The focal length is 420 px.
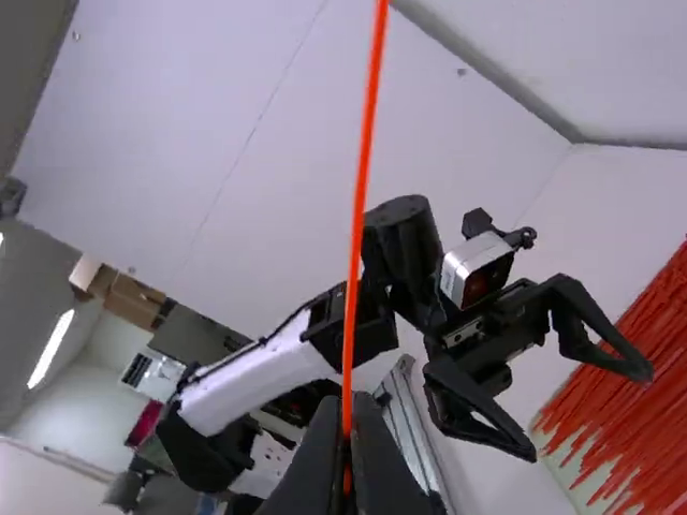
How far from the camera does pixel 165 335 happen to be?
74.66 inches

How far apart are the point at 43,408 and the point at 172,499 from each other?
270.5 centimetres

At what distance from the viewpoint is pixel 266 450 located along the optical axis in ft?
1.723

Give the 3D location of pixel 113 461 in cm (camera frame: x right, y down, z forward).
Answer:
(-214.6, 184.9, 386.0)

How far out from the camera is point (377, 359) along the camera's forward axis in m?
1.048

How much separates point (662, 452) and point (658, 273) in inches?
9.38

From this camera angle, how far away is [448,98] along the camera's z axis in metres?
0.875

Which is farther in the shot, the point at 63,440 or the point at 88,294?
the point at 63,440

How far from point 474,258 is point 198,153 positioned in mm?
734

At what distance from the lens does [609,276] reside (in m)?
0.658

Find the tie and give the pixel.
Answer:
(361,194)

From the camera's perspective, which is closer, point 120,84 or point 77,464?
point 120,84

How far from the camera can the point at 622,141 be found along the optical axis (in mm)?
790

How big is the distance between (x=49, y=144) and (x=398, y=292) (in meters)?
0.816

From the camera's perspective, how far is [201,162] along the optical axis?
0.861 m

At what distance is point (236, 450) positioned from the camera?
1.601ft

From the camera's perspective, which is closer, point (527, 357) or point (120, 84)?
point (527, 357)

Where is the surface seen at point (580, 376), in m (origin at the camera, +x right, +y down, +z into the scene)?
(0.340, 0.164, 0.604)
